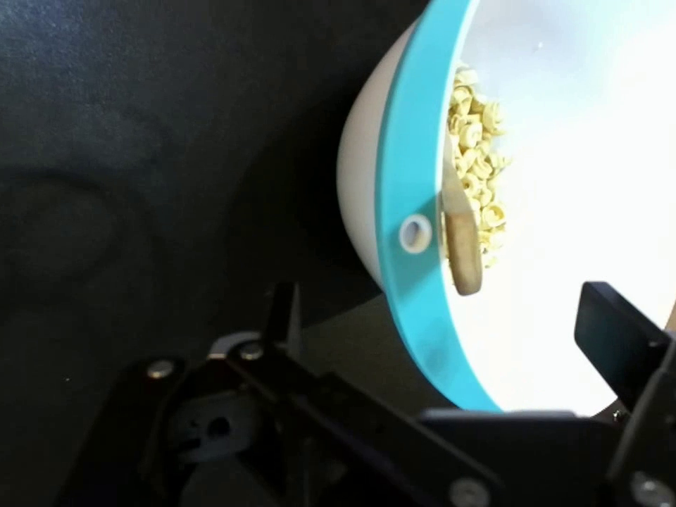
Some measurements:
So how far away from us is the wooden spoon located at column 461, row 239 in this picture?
142 millimeters
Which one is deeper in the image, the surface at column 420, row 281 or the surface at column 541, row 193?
The surface at column 541, row 193
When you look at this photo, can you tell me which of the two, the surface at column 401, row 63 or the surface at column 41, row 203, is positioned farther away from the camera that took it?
The surface at column 41, row 203
